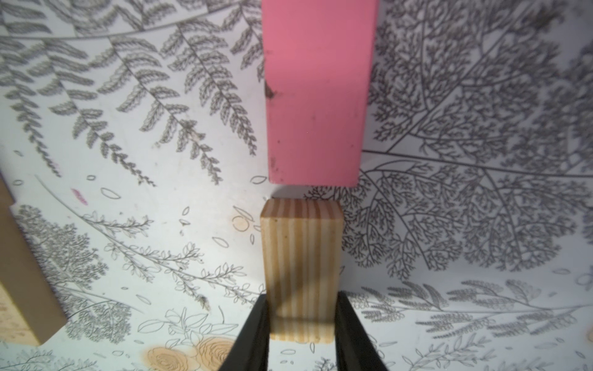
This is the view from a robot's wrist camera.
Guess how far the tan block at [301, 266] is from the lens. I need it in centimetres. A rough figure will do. 8
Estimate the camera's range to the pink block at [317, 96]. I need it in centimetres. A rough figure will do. 6
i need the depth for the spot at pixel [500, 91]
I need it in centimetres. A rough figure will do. 7
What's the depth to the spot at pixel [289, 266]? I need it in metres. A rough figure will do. 0.08
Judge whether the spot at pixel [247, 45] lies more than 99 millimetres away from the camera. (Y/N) N.
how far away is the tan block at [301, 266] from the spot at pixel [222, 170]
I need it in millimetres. 48
